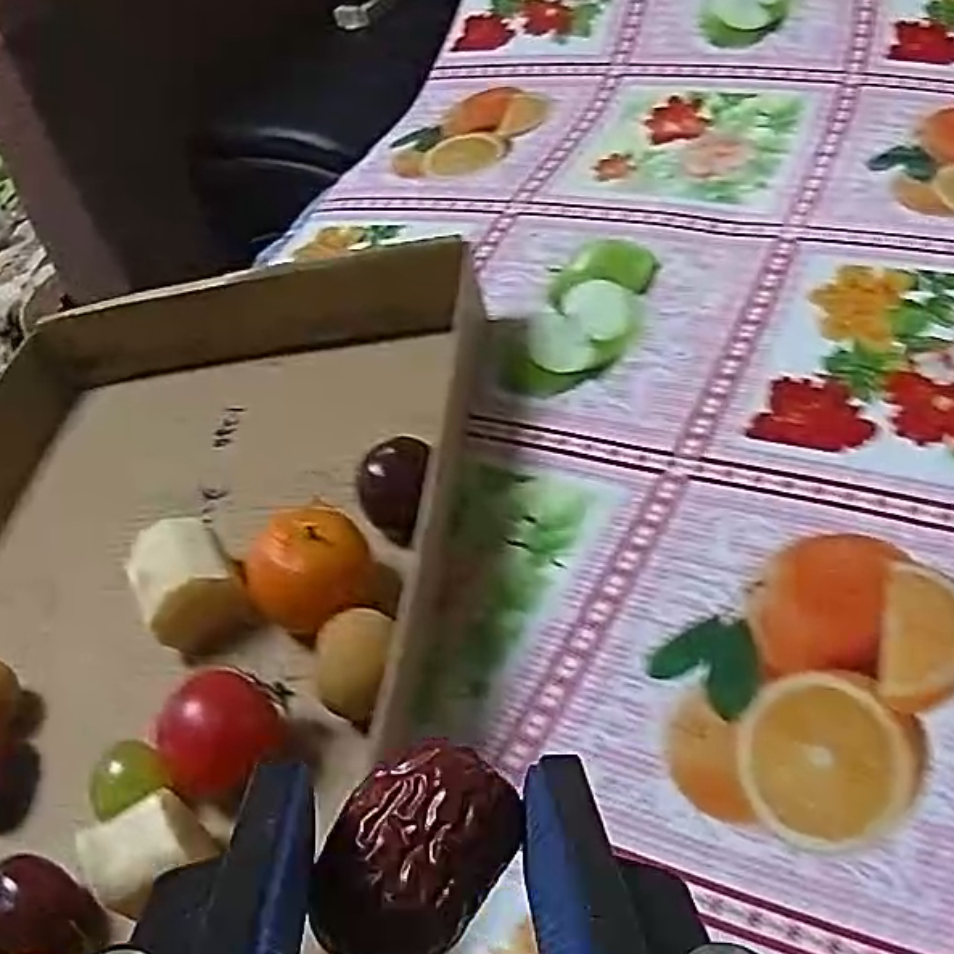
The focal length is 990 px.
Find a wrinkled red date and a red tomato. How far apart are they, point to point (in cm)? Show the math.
Wrinkled red date: pixel (425, 834), depth ≈ 11.8 cm
Red tomato: pixel (219, 718), depth ≈ 24.3 cm
Offset in the image plane ≈ 5.1 cm
Depth offset = 24.3 - 11.8 = 12.5 cm
Distance = sqrt(offset in the image plane^2 + depth offset^2) = sqrt(5.1^2 + 12.5^2) = 13.5 cm
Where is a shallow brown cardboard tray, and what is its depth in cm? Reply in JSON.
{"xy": [237, 399], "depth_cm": 38.3}
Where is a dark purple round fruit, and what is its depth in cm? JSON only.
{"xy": [398, 464], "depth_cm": 29.4}
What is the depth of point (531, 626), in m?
0.27
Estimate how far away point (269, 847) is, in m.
0.10
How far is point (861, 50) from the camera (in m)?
0.39
